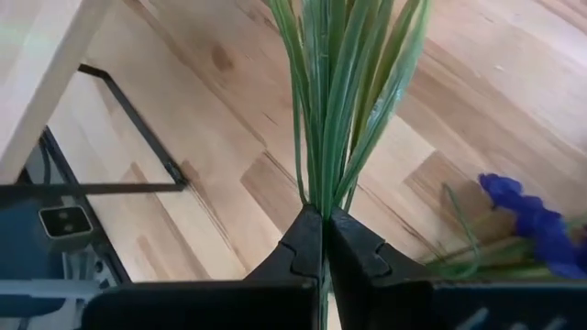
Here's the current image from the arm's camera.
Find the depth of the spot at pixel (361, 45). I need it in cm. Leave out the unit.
10.3
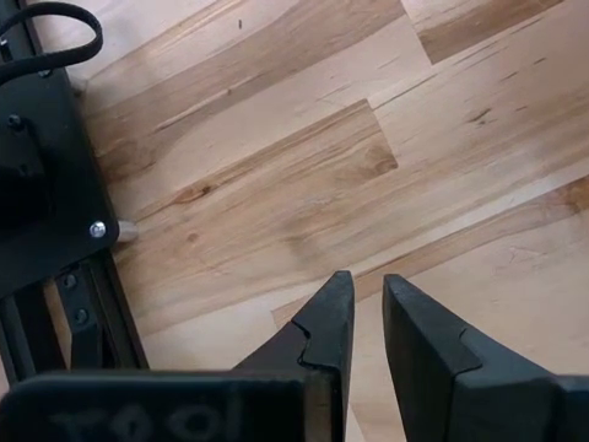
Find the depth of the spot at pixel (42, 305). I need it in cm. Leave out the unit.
26.2
